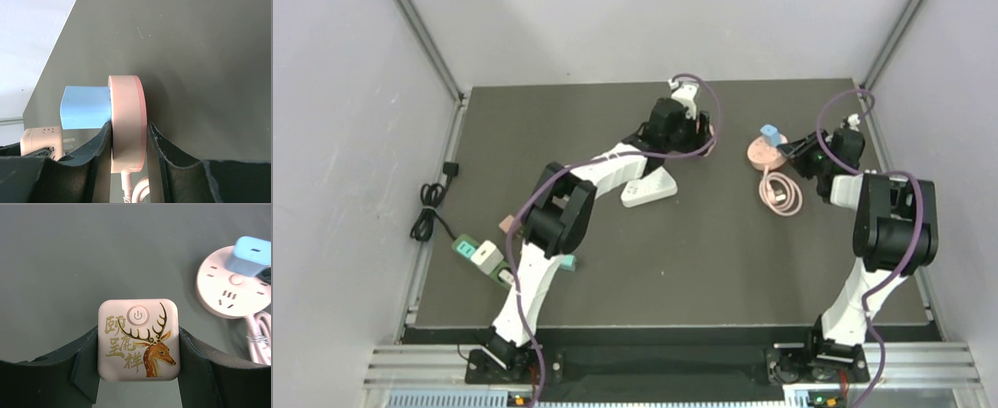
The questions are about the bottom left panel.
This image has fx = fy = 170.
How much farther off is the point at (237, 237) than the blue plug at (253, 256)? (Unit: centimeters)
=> About 13.5 centimeters.
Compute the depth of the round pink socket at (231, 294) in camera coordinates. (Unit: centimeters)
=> About 21.7 centimeters.
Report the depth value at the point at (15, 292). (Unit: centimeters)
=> About 18.5 centimeters.
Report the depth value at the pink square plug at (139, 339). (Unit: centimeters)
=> About 10.7 centimeters.
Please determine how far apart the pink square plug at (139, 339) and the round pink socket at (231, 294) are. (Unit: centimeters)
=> About 16.9 centimeters.
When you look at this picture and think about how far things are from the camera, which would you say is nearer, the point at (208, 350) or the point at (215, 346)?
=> The point at (208, 350).
